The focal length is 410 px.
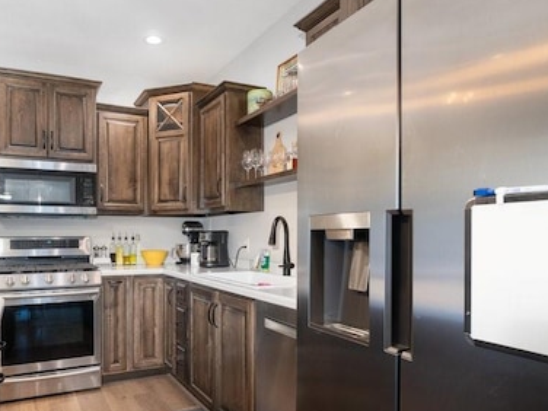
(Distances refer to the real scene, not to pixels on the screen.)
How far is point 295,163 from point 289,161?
86 mm

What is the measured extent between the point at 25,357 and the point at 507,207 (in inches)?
121

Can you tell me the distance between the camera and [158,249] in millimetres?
3930

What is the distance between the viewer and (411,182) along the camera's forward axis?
1070 mm

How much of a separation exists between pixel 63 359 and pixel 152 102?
89.4 inches

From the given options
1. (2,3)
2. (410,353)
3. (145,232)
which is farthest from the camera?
(145,232)

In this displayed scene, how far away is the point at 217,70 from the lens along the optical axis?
154 inches

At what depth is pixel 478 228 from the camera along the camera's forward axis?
891mm

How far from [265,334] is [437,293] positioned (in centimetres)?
117

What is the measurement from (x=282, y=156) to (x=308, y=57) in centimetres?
127

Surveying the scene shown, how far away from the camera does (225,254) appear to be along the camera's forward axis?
3.54 meters

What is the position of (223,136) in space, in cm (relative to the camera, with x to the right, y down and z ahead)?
(-39, -51, 311)

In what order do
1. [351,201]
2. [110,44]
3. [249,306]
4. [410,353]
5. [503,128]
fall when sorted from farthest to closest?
[110,44], [249,306], [351,201], [410,353], [503,128]

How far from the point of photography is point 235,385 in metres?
2.25

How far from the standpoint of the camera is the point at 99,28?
9.82 ft

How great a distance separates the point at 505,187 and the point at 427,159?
0.65 ft

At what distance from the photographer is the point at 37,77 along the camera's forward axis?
10.2 feet

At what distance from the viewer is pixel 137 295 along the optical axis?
10.6ft

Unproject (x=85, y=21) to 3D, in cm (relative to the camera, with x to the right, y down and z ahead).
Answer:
(-137, -133, 287)

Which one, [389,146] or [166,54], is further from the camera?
[166,54]

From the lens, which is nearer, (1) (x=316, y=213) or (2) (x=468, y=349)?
(2) (x=468, y=349)

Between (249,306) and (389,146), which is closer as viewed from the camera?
(389,146)

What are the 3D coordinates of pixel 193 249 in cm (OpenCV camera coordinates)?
(-74, 41, 363)
